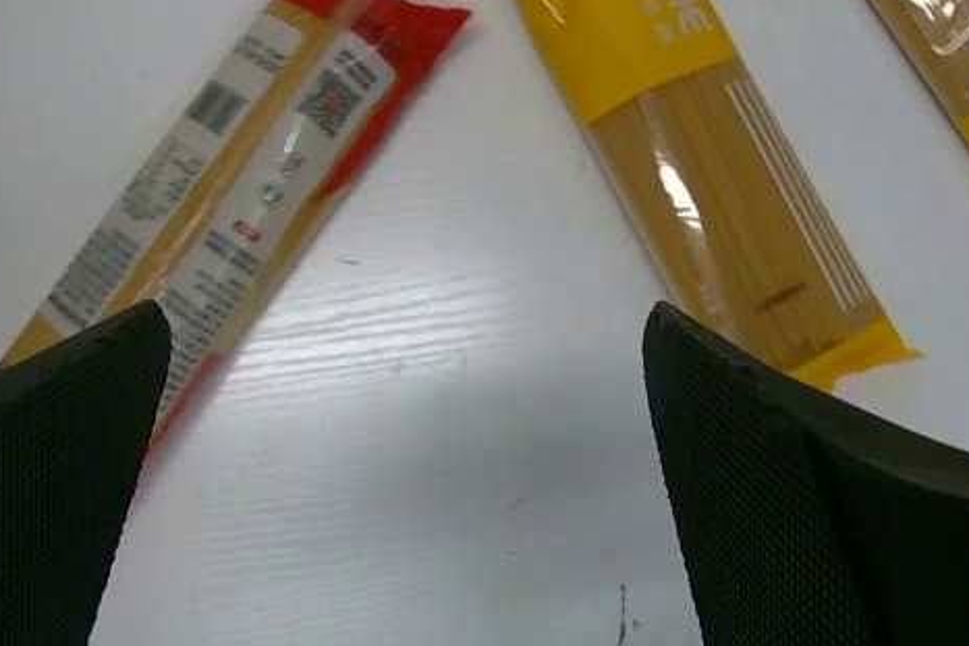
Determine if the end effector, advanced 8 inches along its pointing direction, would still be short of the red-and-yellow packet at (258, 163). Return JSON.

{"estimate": false}

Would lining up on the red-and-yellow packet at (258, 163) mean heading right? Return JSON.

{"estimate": false}

